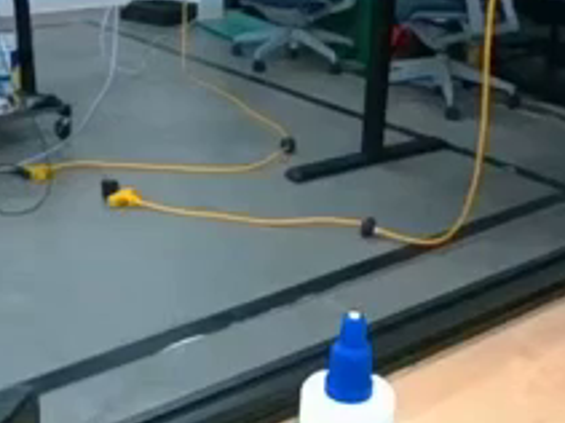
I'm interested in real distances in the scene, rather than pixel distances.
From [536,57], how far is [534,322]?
335.6cm

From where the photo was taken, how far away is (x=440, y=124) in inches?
138.70

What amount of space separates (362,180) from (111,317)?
46.84 inches

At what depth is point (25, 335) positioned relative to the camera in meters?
1.960

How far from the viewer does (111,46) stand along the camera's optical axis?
4.407 metres

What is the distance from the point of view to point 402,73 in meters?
3.848

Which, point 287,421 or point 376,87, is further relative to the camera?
point 376,87

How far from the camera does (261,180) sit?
292.8 centimetres

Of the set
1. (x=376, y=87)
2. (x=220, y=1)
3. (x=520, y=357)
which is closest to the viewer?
(x=520, y=357)

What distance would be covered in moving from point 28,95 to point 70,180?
0.423 m

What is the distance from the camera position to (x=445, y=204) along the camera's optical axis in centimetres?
282.9

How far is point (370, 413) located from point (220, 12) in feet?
16.151

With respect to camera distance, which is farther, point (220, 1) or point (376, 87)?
point (220, 1)

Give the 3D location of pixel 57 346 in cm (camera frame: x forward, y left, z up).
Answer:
(192.9, 51.0, -30.7)

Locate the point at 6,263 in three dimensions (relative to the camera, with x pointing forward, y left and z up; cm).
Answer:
(230.2, 74.2, -14.2)

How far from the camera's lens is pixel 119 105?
11.782 feet

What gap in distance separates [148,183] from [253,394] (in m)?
2.516

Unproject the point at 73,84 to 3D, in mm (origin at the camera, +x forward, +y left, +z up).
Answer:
(3814, 915, 549)

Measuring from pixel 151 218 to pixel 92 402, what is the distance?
0.947 m

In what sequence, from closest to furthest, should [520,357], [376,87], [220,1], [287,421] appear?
[287,421]
[520,357]
[376,87]
[220,1]

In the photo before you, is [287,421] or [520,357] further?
[520,357]

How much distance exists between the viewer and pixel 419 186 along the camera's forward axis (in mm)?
2973

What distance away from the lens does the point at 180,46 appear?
179.30 inches
